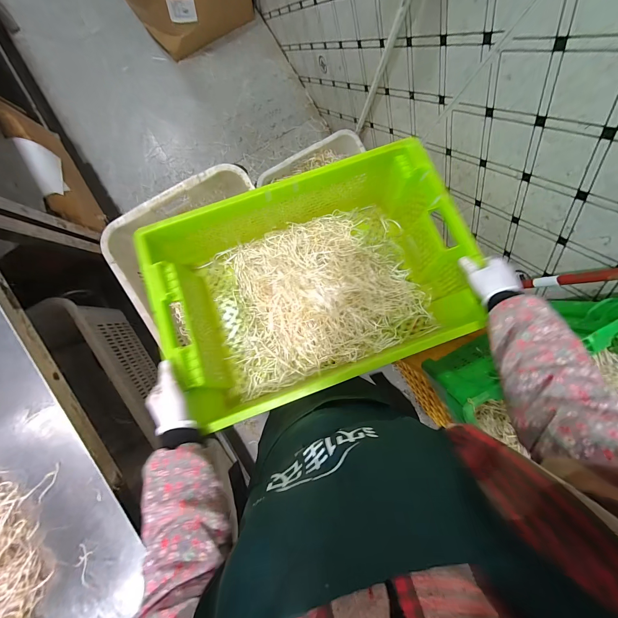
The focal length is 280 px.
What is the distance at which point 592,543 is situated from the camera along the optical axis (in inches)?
6.49

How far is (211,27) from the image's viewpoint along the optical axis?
1172mm

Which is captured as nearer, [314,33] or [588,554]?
[588,554]

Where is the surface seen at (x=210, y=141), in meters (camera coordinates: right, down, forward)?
(-0.457, -0.778, 1.308)

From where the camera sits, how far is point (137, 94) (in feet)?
4.23

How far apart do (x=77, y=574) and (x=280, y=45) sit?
189.3 cm

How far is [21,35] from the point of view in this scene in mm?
1259

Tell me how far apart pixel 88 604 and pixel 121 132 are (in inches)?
64.11

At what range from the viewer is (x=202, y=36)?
119.3 cm

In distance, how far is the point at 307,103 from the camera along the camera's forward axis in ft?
4.32

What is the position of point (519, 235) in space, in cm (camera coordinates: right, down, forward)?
(53.5, -18.7, 71.7)

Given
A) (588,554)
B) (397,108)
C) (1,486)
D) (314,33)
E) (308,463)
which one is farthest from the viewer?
(314,33)

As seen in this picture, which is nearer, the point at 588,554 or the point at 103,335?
the point at 588,554

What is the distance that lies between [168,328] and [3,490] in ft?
1.34

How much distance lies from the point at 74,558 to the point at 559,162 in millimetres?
1172

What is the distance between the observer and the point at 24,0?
123.1cm

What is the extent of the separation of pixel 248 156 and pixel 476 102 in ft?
3.21

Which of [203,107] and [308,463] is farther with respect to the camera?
[203,107]

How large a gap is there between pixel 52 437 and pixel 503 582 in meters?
0.68

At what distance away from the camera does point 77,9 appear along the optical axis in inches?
48.66

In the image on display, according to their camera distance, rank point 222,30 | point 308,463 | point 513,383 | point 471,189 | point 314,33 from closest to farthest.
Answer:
1. point 308,463
2. point 513,383
3. point 471,189
4. point 314,33
5. point 222,30

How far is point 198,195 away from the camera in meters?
0.80

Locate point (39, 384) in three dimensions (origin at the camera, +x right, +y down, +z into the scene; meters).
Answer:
(-0.485, 0.136, 0.507)
